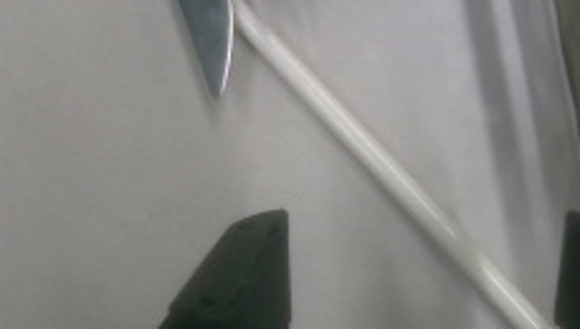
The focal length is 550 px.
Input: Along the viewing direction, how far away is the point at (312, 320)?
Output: 5.3 in
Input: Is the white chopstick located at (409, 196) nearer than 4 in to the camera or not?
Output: no
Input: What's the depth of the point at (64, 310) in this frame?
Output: 5.4 in
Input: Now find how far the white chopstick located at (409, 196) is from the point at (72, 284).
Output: 3.3 in
